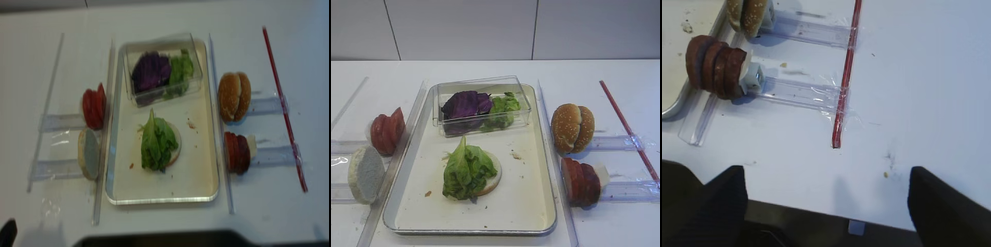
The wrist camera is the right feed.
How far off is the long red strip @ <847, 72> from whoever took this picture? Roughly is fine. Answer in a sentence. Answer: It's 36 cm away.
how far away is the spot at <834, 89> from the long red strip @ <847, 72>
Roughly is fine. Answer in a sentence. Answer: It's about 4 cm.
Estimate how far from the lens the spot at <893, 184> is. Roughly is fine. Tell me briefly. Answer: Roughly 30 cm.
